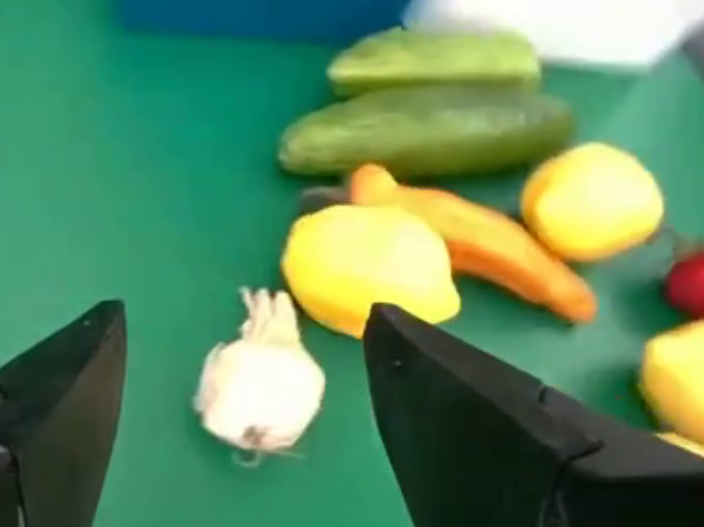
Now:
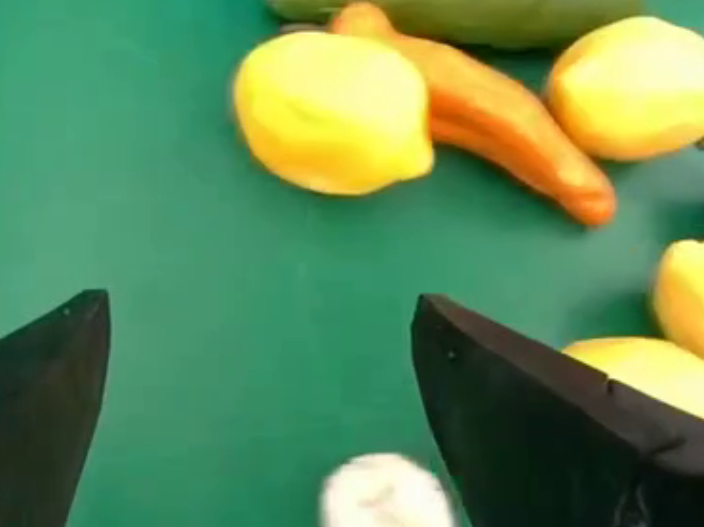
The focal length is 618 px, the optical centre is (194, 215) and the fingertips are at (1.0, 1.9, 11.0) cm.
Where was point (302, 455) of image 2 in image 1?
out of view
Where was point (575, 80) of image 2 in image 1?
[546, 207]
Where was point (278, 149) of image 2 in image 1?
[332, 311]
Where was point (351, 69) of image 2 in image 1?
[389, 243]
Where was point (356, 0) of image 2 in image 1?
[363, 162]
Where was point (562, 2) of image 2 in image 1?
[518, 137]
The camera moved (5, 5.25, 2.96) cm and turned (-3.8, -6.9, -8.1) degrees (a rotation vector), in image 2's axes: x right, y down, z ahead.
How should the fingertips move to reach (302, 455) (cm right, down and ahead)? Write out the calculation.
In image 1: out of view, so can't triangulate
Depth by eye ≈ 17.1 cm
Right of the camera = (x - centre x) * depth / focal length = (302 - 194) * 17.1 / 618 = 3.0 cm
Down from the camera = (y - centre y) * depth / focal length = (455 - 215) * 17.1 / 618 = 6.6 cm
From the fingertips = (right, down, depth) - fingertips = (3.0, 6.6, 17.1) - (1.0, 1.9, 11.0) = (2.0, 4.7, 6.1) cm
Would closing now pinch that exact spot? no
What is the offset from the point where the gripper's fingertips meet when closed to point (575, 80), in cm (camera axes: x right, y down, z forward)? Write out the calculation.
In image 1: (546, 207)
Lens distortion: small
Without the rotation = (546, 207) rotated by (3.8, 6.9, 8.1) degrees = (653, 223)
Parallax in y = 223 - 80 = 143 px
Pixels from centre = 223 - 215 = 8 px
Depth = (focal length * move down - pixels from centre * move ahead) / parallax = (618 * 5.25 - 8 * 2.96) / 143 = (3244.5 - 23.68) / 143 = 3220.82 / 143 = 22.5 cm
Right of the camera ≈ 14.1 cm
Down from the camera ≈ -5.0 cm
From the fingertips = (right, down, depth) - fingertips = (14.1, -5.0, 22.5) - (1.0, 1.9, 11.0) = (13.1, -6.9, 11.5) cm
Would closing now pinch that exact spot? no
